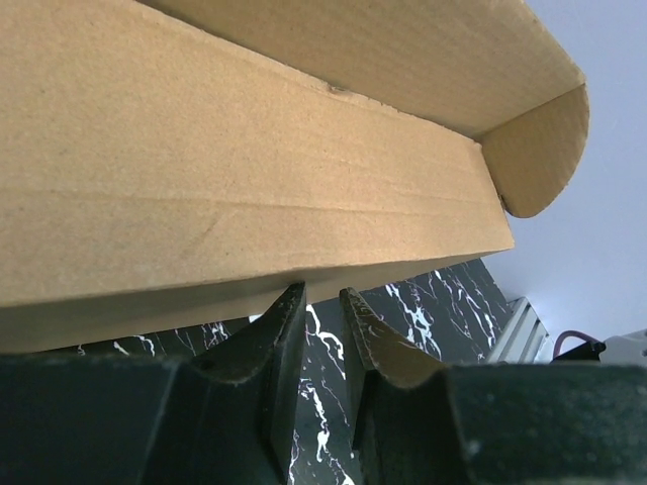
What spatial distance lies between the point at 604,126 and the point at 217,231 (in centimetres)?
62.8

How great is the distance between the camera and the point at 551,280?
0.65 m

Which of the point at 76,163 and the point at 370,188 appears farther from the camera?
the point at 370,188

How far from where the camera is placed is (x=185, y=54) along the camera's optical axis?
11.1 cm

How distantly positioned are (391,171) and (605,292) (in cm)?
60.9

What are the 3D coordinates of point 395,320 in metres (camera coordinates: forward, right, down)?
(0.410, 0.074, 0.078)

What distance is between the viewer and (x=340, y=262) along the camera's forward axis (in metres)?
0.13

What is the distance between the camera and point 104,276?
80 millimetres

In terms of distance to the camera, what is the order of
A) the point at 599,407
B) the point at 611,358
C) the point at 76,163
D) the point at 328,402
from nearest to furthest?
the point at 599,407 < the point at 76,163 < the point at 328,402 < the point at 611,358

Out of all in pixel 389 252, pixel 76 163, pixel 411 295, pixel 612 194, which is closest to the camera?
pixel 76 163

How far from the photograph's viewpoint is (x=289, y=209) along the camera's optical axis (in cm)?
12.2

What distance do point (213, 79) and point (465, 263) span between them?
53.6 centimetres

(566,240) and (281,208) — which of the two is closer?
(281,208)

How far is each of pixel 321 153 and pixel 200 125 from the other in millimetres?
46

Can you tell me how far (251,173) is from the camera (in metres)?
0.12

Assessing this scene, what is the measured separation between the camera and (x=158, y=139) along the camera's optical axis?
98 mm

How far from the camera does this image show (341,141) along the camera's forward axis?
0.490 feet

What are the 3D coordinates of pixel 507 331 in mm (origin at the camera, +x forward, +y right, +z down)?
(573, 267, 125)

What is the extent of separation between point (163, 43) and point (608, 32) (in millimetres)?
626

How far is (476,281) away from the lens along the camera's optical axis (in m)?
0.58

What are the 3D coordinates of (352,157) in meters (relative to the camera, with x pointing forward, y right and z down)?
(0.152, 0.010, -0.034)

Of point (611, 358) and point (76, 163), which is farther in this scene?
point (611, 358)
